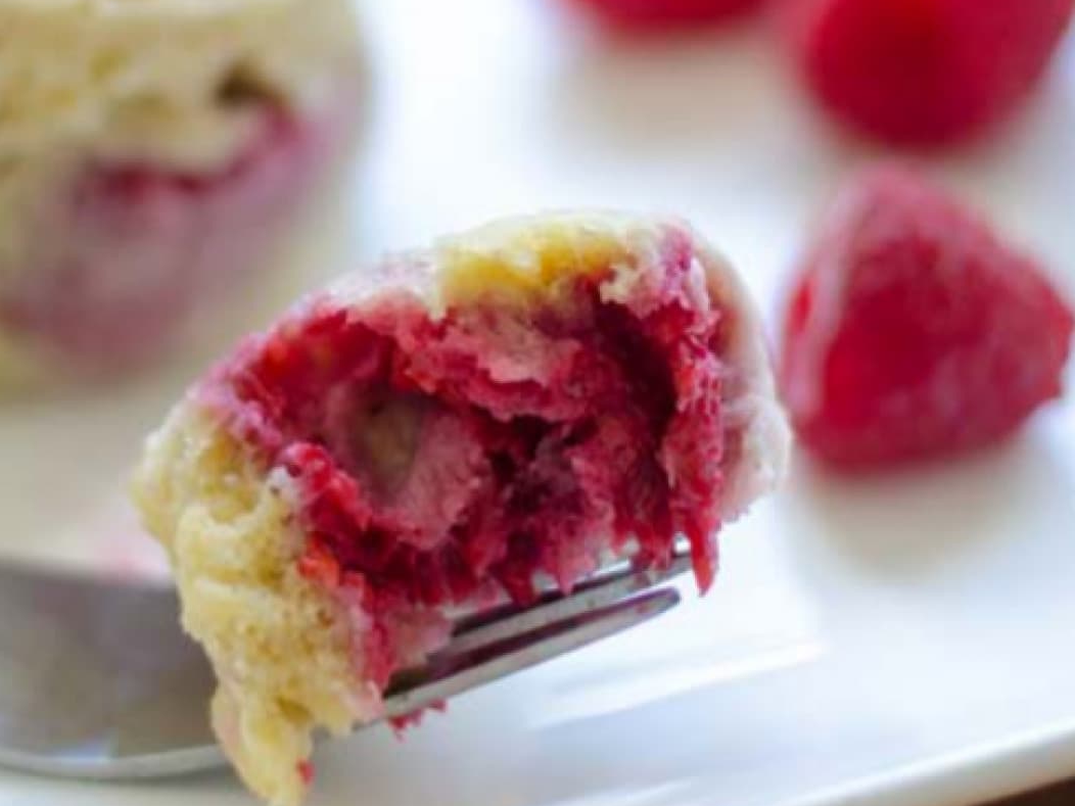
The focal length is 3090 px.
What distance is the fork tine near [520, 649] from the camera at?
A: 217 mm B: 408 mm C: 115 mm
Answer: A
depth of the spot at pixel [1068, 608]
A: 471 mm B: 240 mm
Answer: B
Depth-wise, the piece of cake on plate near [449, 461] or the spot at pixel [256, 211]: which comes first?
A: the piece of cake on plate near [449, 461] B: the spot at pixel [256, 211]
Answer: A
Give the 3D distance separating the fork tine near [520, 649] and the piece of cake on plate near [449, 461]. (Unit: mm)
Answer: 15 mm.
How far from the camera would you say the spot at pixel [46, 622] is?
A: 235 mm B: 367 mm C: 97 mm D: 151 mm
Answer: A
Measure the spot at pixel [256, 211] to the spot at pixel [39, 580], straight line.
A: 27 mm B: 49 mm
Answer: B
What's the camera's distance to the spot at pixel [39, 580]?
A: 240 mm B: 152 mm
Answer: A
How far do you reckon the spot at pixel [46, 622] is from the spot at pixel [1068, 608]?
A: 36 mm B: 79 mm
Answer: B
